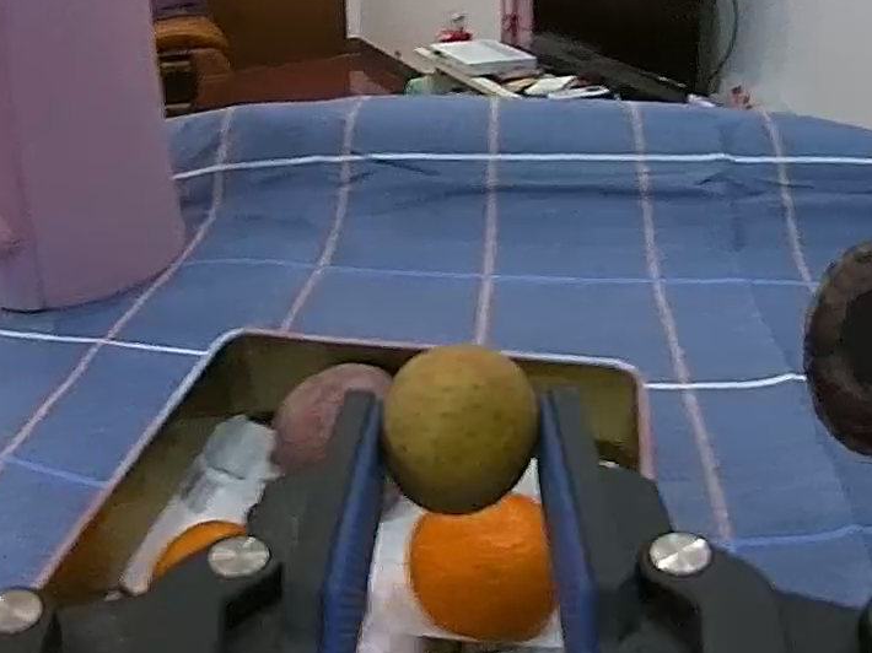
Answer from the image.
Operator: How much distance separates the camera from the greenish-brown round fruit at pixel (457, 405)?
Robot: 10.6 centimeters
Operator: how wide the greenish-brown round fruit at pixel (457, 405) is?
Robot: 2.3 centimeters
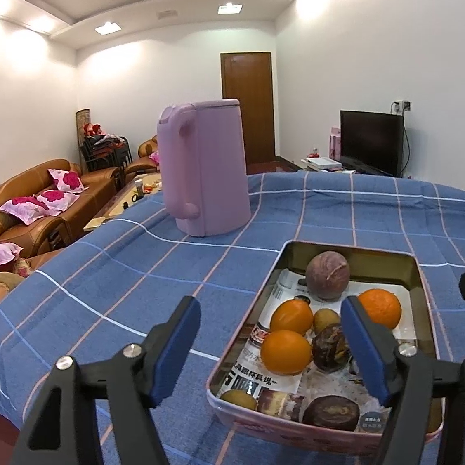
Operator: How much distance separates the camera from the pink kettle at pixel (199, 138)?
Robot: 33.3 centimeters
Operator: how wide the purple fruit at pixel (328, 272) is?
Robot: 4.4 centimeters
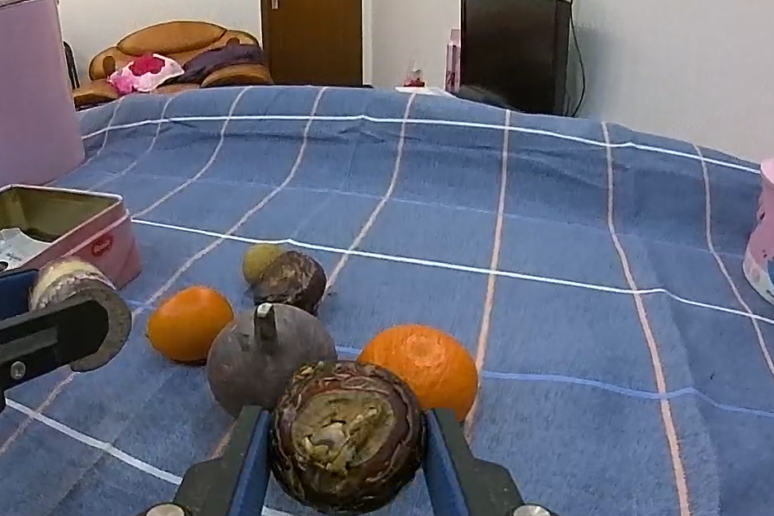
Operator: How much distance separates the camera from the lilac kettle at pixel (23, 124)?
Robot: 43.6 centimeters
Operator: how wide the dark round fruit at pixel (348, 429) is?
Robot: 3.4 centimeters
